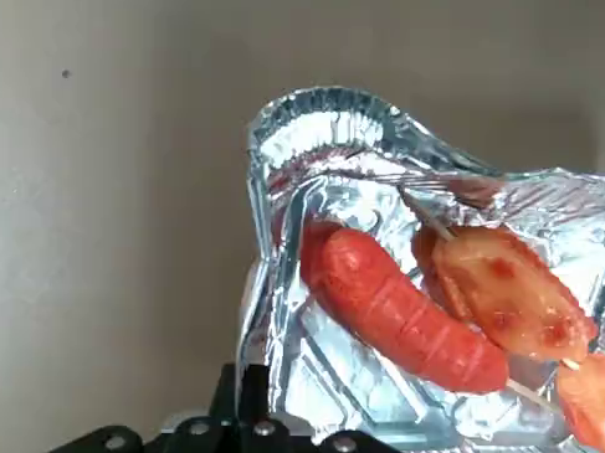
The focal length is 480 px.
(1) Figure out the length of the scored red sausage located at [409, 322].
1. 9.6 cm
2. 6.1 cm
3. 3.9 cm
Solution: 1. 9.6 cm
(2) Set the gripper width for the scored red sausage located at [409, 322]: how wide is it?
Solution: 2.9 cm.
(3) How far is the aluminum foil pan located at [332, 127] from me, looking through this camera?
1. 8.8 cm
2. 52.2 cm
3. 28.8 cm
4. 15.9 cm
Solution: 4. 15.9 cm
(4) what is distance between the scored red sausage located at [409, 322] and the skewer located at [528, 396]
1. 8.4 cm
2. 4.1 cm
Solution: 1. 8.4 cm
